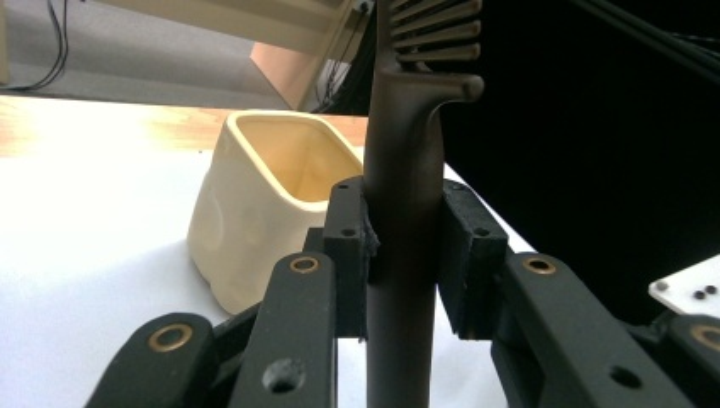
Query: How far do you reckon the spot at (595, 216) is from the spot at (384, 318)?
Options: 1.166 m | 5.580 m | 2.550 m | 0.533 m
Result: 1.166 m
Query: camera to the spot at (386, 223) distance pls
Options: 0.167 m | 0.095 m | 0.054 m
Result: 0.095 m
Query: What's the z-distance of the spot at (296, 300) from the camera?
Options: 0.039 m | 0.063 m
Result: 0.063 m
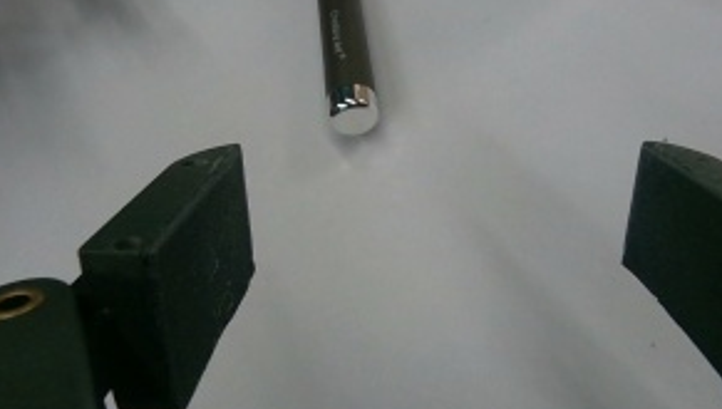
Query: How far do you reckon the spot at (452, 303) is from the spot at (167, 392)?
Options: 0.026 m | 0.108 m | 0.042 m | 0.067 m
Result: 0.108 m
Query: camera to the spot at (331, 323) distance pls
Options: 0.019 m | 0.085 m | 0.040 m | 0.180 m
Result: 0.180 m
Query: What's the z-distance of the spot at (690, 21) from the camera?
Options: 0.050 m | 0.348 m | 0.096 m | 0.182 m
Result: 0.182 m
